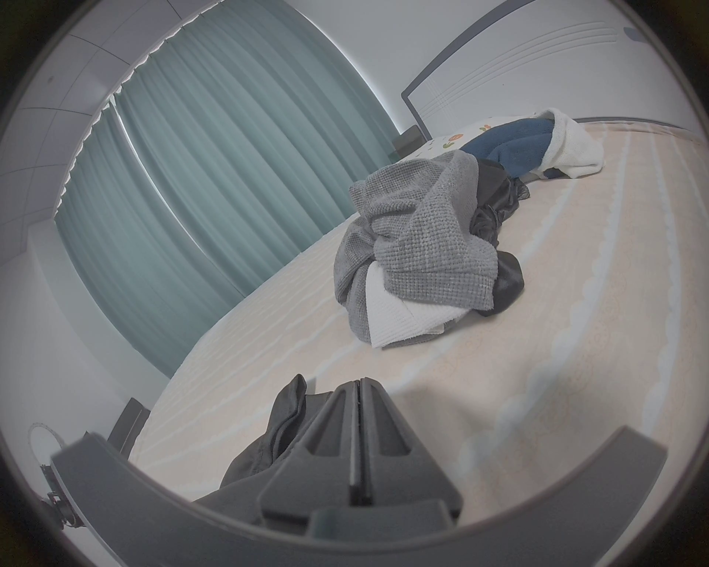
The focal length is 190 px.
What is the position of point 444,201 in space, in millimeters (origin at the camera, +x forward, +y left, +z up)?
(126, -66, 59)

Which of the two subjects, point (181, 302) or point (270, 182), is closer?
point (270, 182)

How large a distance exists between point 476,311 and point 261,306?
633 millimetres

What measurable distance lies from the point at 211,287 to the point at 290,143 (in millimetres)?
1212

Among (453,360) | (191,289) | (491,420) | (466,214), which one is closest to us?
(491,420)

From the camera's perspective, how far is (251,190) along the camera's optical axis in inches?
44.20

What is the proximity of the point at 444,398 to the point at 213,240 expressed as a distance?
1.568 m

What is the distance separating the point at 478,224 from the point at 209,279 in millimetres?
1671

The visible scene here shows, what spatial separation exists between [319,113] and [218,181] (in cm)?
83.0

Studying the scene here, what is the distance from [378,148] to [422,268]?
4.909 ft

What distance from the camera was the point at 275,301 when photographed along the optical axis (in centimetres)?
56.5

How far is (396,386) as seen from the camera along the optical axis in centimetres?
14.1

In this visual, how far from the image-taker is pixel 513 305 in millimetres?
129

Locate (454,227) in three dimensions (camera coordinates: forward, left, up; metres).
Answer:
(0.117, -0.068, 0.037)

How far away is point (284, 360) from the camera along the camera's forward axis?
10.52 inches

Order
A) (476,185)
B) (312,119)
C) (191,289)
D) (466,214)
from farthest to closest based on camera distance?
1. (191,289)
2. (312,119)
3. (476,185)
4. (466,214)

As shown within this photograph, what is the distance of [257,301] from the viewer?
750 mm

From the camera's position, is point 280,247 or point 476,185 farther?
point 280,247

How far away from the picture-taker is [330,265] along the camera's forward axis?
1.636 feet

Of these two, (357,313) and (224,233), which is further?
(224,233)

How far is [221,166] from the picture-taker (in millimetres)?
1005

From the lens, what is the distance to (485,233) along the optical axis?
16.4 cm

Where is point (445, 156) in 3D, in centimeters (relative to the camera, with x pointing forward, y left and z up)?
(18.4, -10.7, 14.7)
